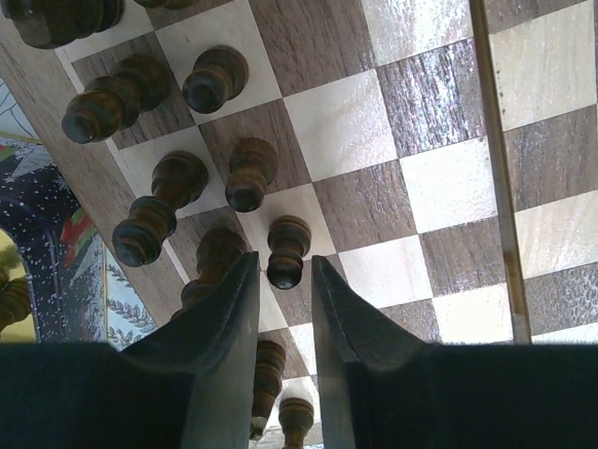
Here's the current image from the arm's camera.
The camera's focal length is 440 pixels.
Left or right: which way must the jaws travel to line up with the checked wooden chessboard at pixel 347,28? right
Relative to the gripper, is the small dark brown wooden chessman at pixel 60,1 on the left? yes
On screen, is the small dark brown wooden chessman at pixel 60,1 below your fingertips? no
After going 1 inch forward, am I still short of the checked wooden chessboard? yes
